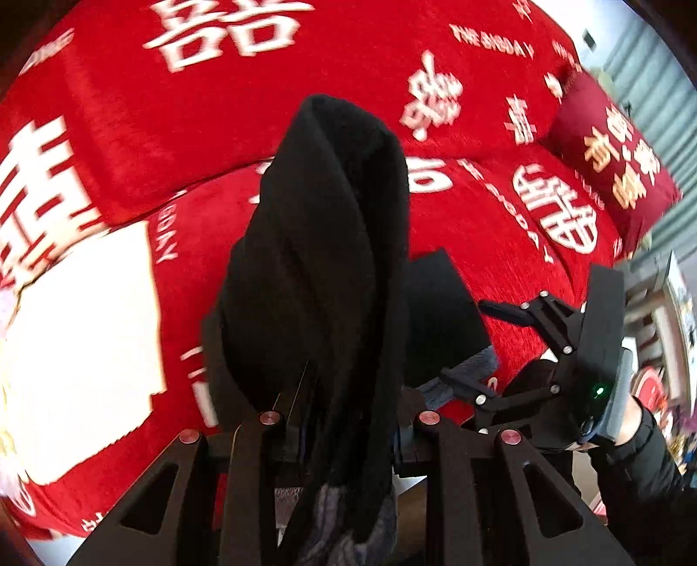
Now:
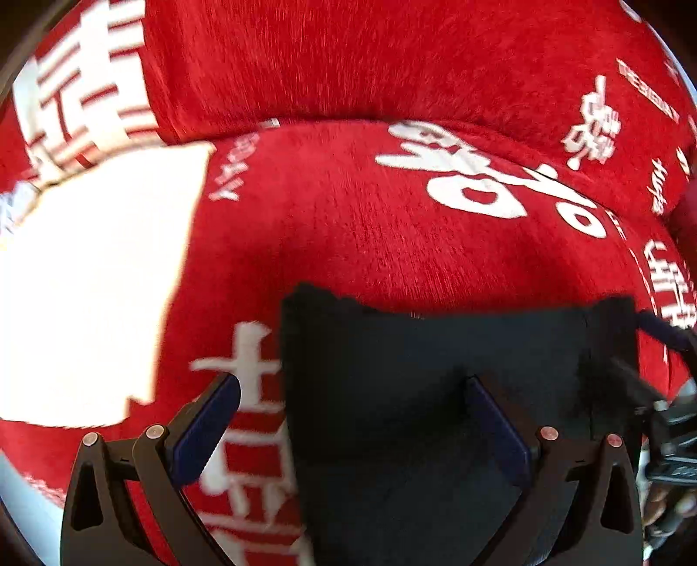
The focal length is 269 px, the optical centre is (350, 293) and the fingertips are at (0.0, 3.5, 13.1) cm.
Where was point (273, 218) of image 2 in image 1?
[203, 264]
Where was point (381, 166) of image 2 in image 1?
[257, 204]
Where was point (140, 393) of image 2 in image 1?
[156, 389]
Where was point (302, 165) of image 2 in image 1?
[210, 220]
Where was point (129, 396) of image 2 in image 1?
[150, 394]
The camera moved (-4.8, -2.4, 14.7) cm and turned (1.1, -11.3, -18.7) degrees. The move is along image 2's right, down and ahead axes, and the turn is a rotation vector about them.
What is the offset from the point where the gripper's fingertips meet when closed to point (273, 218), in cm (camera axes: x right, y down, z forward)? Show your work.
In image 1: (203, 264)
Lens distortion: too large to triangulate
Estimated depth: about 21.6 cm
Right of the camera: about -6.5 cm
Down from the camera: about -6.4 cm
From the fingertips = (right, down, depth) - fingertips = (-6.5, -6.4, 21.6) - (0.0, 3.5, 13.1) = (-6.5, -9.9, 8.5) cm
Would the fingertips close on that exact spot? no
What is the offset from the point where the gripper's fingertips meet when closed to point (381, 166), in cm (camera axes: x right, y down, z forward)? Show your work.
In image 1: (257, 204)
Lens distortion: too large to triangulate
Estimated depth: about 25.9 cm
Right of the camera: about 3.3 cm
Down from the camera: about -13.4 cm
From the fingertips = (right, down, depth) - fingertips = (3.3, -13.4, 25.9) - (0.0, 3.5, 13.1) = (3.3, -16.9, 12.8) cm
Would the fingertips close on that exact spot? no
